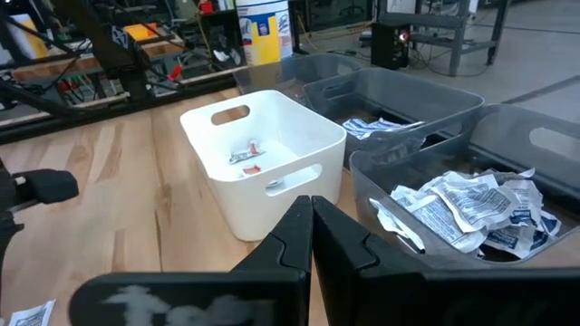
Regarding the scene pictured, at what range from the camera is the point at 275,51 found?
2.019 feet

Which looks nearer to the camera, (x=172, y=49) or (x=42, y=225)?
(x=42, y=225)

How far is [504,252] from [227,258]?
22.9cm

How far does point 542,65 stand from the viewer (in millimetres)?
3215

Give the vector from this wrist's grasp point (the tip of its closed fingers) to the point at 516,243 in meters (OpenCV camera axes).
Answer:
(0.166, 0.045, 0.116)

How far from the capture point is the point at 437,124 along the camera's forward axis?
277 millimetres

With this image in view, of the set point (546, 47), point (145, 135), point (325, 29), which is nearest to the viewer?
point (145, 135)

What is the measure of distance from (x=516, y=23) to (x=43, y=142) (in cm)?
597.6

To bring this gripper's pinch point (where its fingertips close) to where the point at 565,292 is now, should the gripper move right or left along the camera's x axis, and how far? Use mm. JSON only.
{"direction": "right", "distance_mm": 23}

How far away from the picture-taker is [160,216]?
0.333m

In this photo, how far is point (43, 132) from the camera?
60.0 centimetres

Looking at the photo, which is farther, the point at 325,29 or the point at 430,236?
the point at 325,29

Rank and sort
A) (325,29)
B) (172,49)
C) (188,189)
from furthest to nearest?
(325,29) → (172,49) → (188,189)

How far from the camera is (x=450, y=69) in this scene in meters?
3.344

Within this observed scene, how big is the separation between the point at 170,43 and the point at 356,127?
1.577 metres

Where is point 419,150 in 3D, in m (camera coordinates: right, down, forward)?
(0.131, -0.010, 0.294)

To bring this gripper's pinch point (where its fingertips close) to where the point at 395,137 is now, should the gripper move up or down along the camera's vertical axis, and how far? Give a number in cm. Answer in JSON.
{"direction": "up", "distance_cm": 4.0}

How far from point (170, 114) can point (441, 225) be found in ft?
1.819

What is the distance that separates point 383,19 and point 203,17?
220.8cm

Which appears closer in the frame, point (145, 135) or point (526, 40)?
point (145, 135)

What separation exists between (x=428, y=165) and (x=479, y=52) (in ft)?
14.587

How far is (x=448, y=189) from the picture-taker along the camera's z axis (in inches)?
9.05

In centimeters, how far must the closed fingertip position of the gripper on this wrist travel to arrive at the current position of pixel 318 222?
2.4

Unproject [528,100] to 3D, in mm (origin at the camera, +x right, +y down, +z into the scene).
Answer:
(2156, -537, 2609)

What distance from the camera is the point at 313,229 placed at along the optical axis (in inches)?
3.19

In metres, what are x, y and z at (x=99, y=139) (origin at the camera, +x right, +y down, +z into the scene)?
(-0.353, -0.039, 0.545)

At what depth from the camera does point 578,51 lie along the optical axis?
3.450 m
